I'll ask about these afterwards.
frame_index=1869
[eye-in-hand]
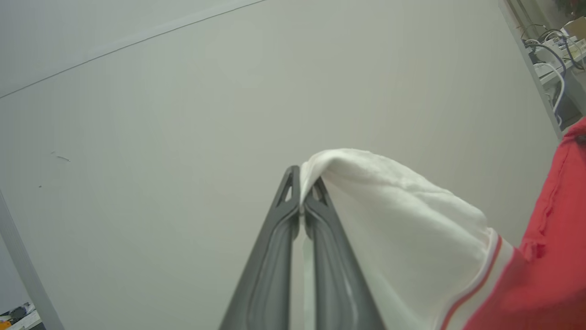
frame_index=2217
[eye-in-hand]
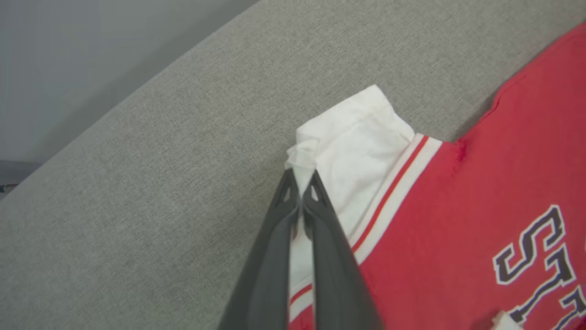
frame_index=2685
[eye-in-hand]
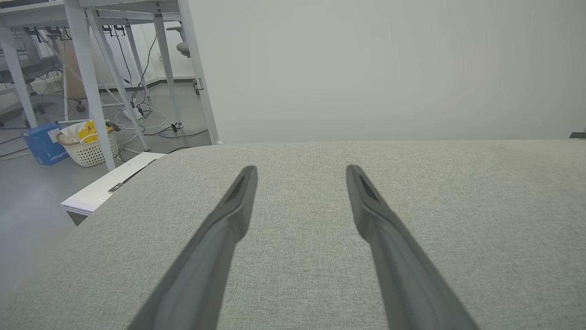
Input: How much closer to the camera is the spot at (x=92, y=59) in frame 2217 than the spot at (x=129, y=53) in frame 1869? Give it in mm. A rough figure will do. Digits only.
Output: 146
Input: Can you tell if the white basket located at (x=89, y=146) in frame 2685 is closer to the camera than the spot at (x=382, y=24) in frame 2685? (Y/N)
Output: N
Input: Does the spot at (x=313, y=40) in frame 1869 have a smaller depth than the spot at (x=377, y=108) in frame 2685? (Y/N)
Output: Y
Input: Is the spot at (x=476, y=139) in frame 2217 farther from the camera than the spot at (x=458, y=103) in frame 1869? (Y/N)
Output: N
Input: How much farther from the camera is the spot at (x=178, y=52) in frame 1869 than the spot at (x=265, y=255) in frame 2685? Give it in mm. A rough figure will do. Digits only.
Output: 214
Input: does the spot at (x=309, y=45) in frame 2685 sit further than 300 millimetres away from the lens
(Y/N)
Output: Y
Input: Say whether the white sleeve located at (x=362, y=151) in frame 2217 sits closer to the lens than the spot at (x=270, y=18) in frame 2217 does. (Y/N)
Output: Y
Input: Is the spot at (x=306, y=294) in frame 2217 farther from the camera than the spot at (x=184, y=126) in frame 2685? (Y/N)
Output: N
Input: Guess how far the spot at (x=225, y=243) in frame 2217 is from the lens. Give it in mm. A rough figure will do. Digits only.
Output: 154
